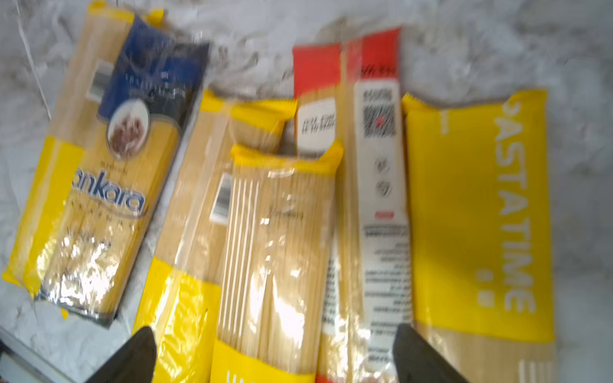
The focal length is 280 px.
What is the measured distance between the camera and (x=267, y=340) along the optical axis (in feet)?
0.66

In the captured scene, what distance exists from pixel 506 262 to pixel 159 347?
26.0cm

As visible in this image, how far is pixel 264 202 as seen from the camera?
0.20 metres

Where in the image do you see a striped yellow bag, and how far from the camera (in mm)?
(271,245), 201 mm

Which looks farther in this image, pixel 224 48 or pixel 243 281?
pixel 224 48

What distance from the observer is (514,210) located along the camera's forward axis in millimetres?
193

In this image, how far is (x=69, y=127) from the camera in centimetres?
25.3

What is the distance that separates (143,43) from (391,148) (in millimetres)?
242

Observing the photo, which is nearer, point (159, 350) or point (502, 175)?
point (502, 175)

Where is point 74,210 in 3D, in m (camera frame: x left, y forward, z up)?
(0.216, 0.236, -0.016)

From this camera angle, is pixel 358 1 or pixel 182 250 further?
pixel 358 1

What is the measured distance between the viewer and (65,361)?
265 mm

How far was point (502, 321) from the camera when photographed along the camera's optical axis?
0.19 metres

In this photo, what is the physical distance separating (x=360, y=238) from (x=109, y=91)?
259 millimetres

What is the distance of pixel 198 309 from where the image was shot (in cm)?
22.2

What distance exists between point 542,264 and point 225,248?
20.9 cm

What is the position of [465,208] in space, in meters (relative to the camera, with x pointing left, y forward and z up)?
(-0.104, 0.200, -0.010)

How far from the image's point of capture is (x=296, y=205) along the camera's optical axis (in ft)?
0.65
